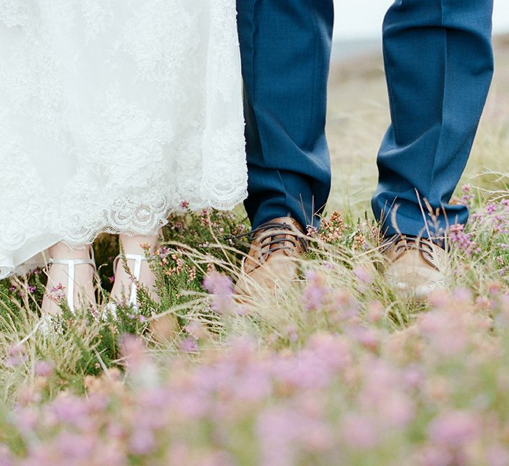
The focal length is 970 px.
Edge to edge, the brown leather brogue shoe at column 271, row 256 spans 0.1 m.
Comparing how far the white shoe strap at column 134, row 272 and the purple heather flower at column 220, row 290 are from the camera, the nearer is the purple heather flower.
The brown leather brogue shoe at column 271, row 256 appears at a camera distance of 1.7 m.
